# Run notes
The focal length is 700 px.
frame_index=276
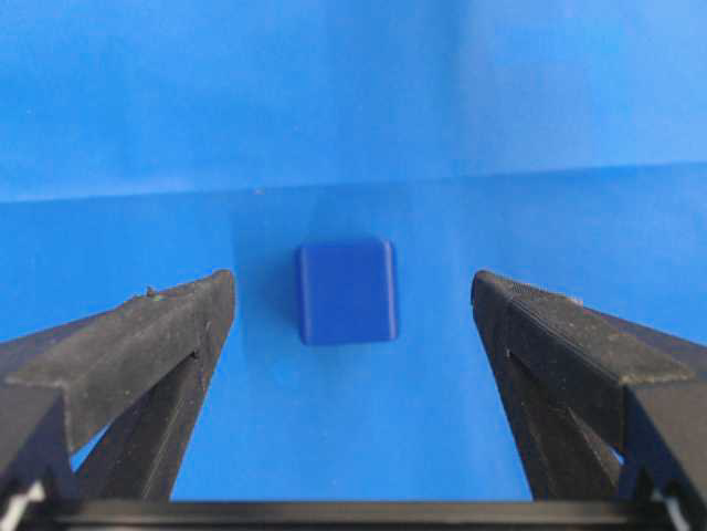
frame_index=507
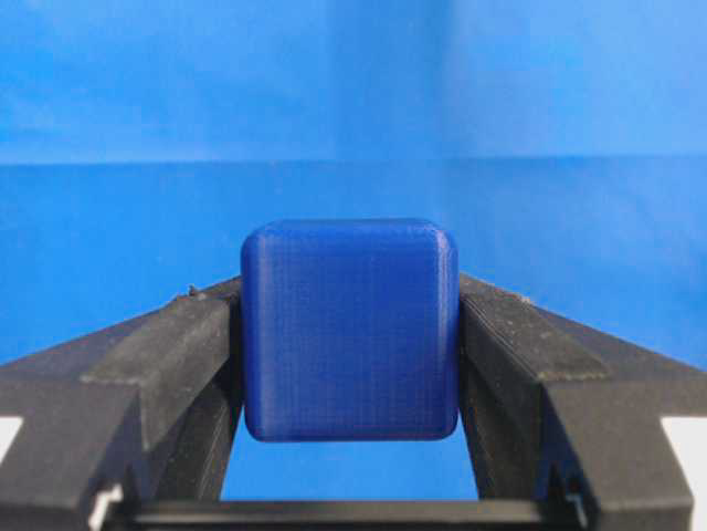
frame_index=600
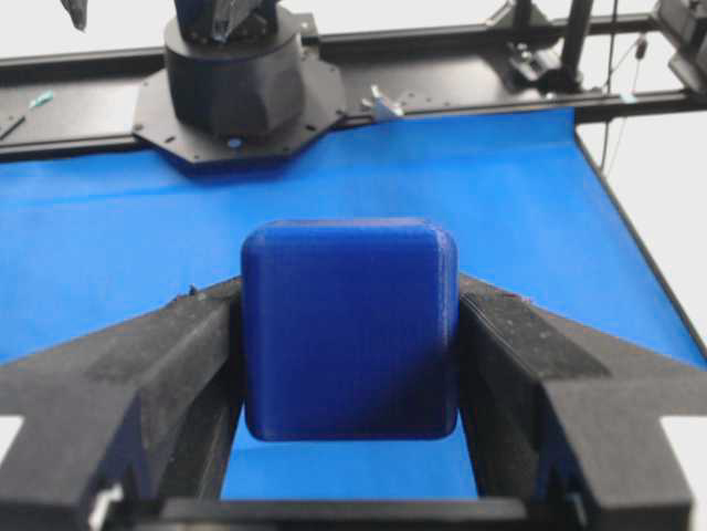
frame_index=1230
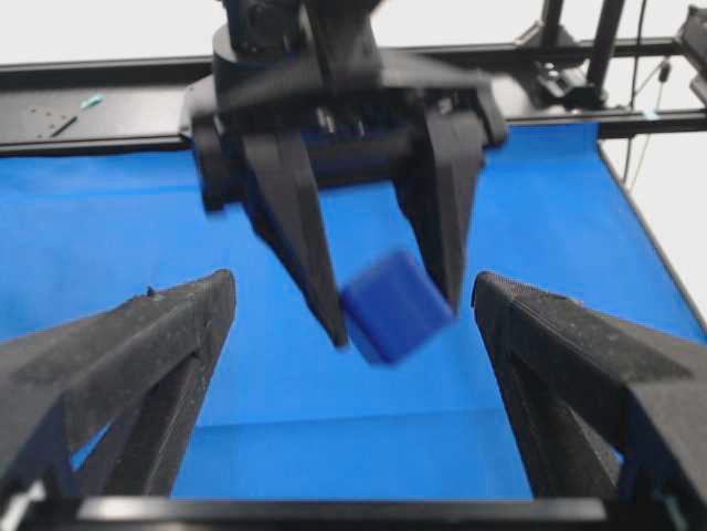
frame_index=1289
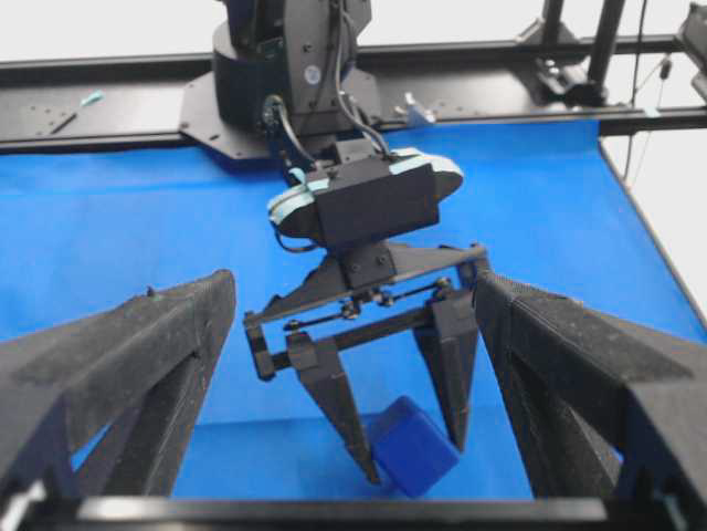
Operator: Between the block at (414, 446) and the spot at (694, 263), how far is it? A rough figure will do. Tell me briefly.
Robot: Straight line: 13 in.
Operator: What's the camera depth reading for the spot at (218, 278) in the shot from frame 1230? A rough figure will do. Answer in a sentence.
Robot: That's 6 in.
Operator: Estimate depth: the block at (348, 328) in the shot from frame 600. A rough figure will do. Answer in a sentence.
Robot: The block at (348, 328) in the shot from frame 600 sits about 5 in away.
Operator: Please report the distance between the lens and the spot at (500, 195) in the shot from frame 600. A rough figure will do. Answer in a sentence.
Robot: The spot at (500, 195) in the shot from frame 600 sits about 24 in away.
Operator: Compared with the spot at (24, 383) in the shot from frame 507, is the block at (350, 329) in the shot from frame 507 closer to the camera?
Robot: no
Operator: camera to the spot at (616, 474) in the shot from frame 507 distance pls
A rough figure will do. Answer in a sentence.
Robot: It's 3 in away.
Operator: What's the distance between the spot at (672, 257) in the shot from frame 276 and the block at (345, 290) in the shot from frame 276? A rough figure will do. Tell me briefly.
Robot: Approximately 6 in.
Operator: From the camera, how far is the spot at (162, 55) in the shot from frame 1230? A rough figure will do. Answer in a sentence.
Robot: That's 32 in.
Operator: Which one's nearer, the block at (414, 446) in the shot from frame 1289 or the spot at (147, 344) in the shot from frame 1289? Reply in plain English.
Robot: The spot at (147, 344) in the shot from frame 1289, I think.
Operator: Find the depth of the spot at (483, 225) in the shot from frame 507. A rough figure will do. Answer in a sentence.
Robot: The depth is 15 in.
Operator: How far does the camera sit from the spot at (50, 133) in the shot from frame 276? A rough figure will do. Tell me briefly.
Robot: Depth: 12 in.
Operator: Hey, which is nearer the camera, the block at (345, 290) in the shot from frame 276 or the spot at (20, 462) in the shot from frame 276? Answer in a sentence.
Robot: It's the spot at (20, 462) in the shot from frame 276.
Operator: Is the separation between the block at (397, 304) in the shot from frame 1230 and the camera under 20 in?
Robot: yes
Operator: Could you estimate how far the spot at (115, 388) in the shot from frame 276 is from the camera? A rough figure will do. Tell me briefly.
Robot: About 4 in from the camera.
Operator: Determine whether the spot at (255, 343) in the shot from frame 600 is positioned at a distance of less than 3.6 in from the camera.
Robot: no
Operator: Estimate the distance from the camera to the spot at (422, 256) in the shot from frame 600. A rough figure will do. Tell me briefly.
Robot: 5 in, roughly.
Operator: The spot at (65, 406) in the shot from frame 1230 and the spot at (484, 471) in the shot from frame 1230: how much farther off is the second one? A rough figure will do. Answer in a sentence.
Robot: Depth difference is 14 in.
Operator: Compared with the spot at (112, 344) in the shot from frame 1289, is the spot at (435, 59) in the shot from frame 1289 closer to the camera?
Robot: no
